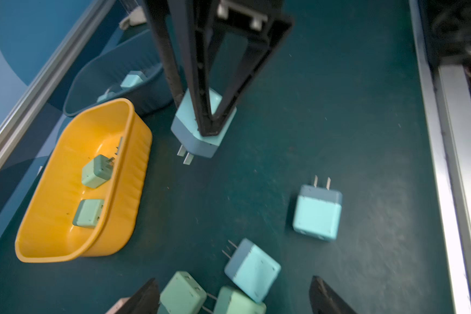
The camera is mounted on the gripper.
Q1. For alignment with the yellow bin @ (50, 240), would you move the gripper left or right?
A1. left

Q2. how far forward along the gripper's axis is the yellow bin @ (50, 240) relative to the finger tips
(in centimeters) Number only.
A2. 13.3

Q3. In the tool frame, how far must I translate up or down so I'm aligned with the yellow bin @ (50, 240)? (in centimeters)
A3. 11.4 down

